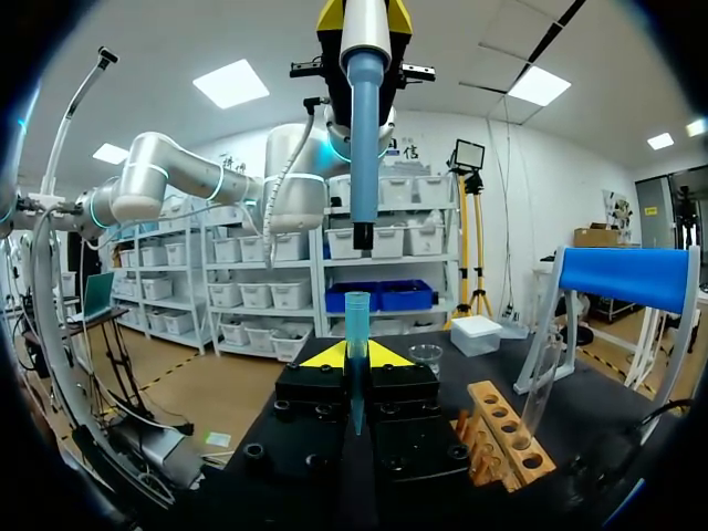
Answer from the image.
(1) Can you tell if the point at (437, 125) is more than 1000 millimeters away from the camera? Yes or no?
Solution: Yes.
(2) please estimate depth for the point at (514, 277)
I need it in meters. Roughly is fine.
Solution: About 2.24 meters.
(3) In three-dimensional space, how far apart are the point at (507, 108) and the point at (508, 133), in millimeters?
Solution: About 351 millimeters.
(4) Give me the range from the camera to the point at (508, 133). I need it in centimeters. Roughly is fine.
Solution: About 221 centimeters.
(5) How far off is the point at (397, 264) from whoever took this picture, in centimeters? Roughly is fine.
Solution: About 236 centimeters.
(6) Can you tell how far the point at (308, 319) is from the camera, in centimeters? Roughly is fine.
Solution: About 214 centimeters.
